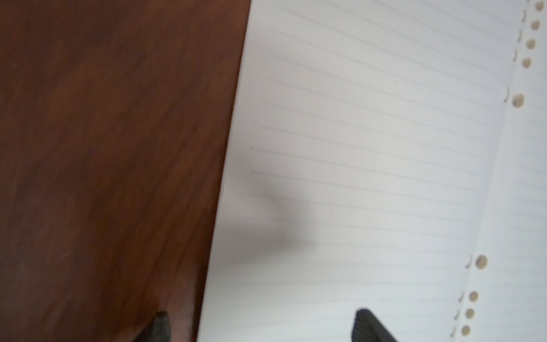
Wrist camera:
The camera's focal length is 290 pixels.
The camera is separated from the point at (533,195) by 18.1 centimetres.
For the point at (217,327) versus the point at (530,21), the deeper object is the point at (530,21).
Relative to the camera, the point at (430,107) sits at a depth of 13.6 centimetres.
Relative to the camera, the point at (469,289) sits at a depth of 17.2 centimetres.
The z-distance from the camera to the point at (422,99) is 13.4 centimetres.
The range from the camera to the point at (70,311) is 9.2 centimetres.
